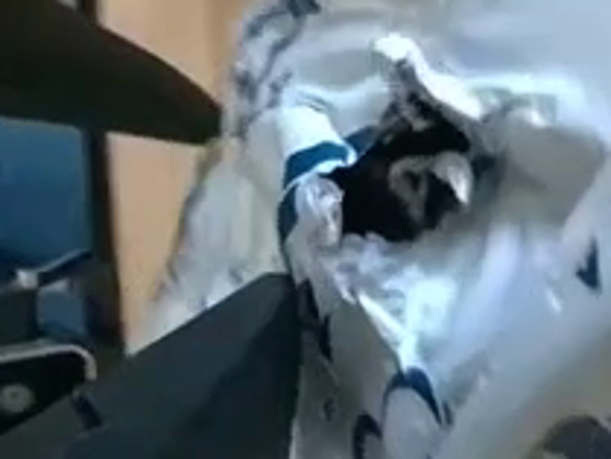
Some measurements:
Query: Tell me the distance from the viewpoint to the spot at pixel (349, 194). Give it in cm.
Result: 10.4 cm.
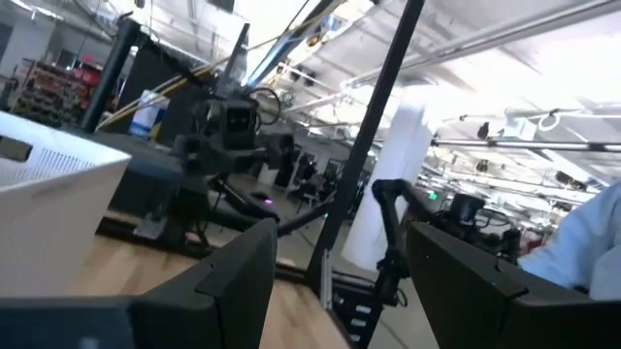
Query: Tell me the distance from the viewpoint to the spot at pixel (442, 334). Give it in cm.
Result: 8.2 cm.
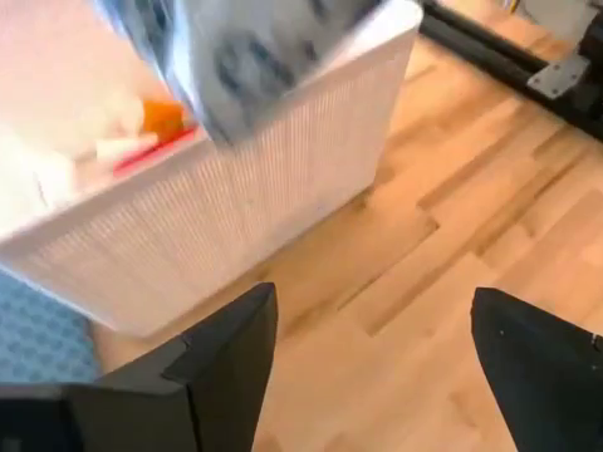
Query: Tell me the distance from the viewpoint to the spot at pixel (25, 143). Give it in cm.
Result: 45.0 cm.
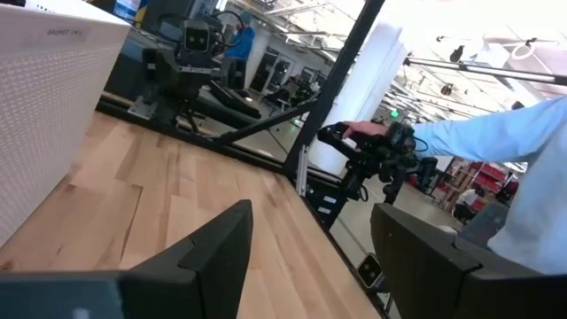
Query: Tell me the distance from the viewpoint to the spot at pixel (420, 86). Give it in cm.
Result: 515.5 cm.
